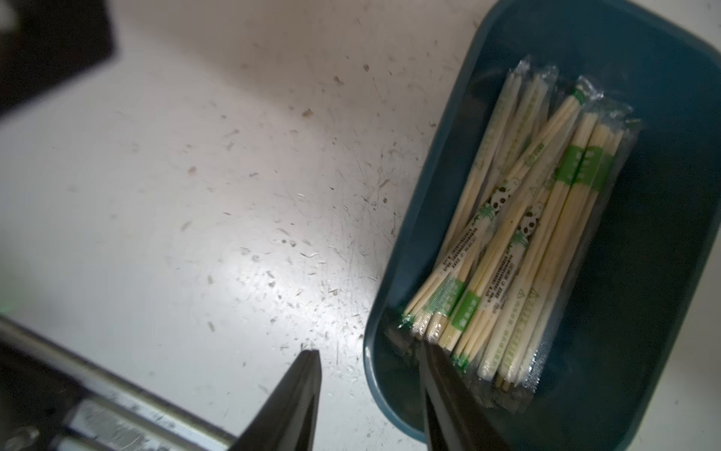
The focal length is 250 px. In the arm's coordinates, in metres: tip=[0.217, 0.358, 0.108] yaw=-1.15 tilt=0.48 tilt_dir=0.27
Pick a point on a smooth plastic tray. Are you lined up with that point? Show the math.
Smooth plastic tray: at (654, 68)
Where the gripper would land: (356, 292)
Offset right in the image ≈ 0.174 m
Offset up in the image ≈ 0.137 m
Image right, in the arm's axes = (cos(yaw), sin(yaw)) = (cos(-1.15), sin(-1.15)) = (0.408, -0.913)
Image up, in the arm's axes = (-sin(yaw), cos(yaw)) = (0.913, 0.408)
Move = offset right × image right + offset up × image up = 0.174 × (0.408, -0.913) + 0.137 × (0.913, 0.408) = (0.196, -0.103) m
Target = tip + move = (0.217, 0.358) + (0.196, -0.103) = (0.413, 0.255) m
Length of the move = √(0.196² + (-0.103)²) = 0.221 m
Lined up (within 0.02 m)? 0.221 ≥ 0.02, so no
